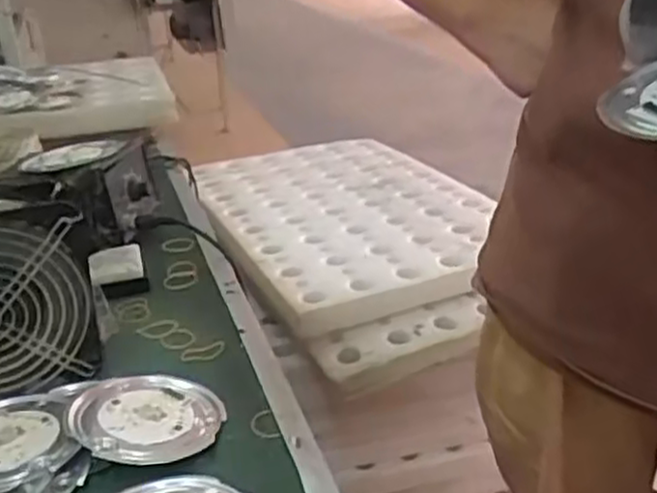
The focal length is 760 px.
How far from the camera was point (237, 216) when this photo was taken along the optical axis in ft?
3.557

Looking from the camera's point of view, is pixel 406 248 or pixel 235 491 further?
pixel 406 248

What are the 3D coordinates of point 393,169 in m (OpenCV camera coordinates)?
(0.108, -0.128, 1.268)

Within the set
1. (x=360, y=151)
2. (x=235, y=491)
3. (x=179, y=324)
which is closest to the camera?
(x=235, y=491)

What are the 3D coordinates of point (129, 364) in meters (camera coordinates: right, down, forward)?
(-0.154, 0.092, 0.578)

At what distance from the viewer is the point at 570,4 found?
1.707ft

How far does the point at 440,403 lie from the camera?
0.963 meters

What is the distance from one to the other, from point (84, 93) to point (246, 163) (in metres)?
0.288

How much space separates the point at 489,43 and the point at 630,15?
0.154m

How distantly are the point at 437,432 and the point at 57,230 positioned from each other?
0.639 m

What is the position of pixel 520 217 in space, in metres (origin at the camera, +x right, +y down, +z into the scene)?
(0.150, -0.022, 0.596)

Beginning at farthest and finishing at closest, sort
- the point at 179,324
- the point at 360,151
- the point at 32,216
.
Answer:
the point at 360,151 → the point at 179,324 → the point at 32,216

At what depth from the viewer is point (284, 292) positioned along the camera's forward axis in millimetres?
893

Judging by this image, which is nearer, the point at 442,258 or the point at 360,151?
the point at 442,258

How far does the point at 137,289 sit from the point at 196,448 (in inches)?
9.28

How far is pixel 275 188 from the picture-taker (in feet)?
3.931

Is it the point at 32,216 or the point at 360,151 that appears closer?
the point at 32,216

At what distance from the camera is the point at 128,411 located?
526 mm

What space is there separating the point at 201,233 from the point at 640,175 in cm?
44.7

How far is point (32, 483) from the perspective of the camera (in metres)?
0.464

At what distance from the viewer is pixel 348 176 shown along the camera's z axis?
1241 mm

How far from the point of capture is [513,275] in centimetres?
60.4

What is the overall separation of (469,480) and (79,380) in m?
0.689
